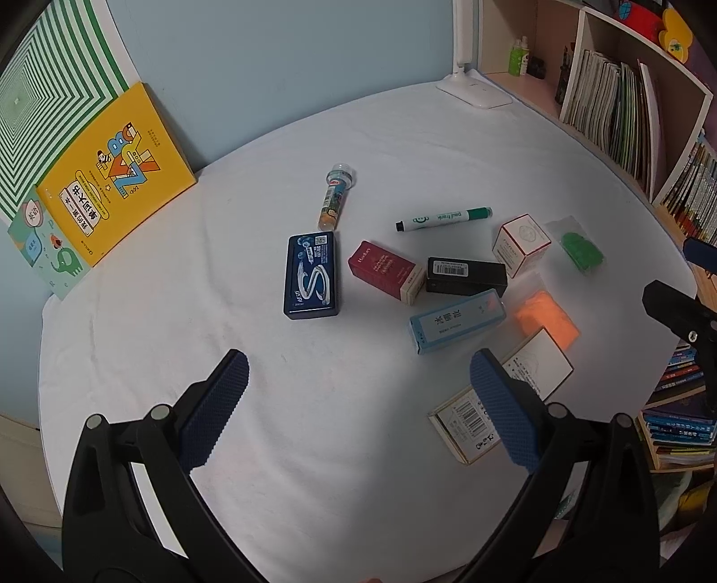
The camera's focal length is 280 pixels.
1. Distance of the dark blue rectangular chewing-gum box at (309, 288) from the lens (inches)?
9.9 inches
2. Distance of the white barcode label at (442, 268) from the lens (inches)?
9.3 inches
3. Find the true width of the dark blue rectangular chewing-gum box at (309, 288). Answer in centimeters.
4.9 centimeters
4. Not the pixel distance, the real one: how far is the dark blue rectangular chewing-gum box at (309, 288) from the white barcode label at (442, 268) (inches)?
4.8 inches
